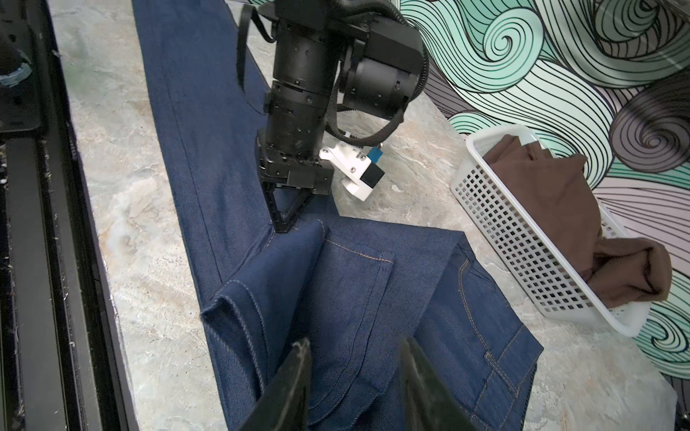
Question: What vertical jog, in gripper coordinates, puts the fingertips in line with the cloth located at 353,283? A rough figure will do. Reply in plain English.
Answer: The TCP, moving up or down in the gripper's frame to center on the cloth located at 353,283, needs to go 12 centimeters down.

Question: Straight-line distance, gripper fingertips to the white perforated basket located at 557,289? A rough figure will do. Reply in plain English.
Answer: Distance is 43 centimeters.

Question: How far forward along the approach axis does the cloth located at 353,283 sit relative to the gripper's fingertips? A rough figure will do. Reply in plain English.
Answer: The cloth located at 353,283: 17 centimeters.

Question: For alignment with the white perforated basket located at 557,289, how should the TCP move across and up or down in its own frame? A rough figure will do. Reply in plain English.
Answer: It's 32 centimeters to the right and 18 centimeters down.

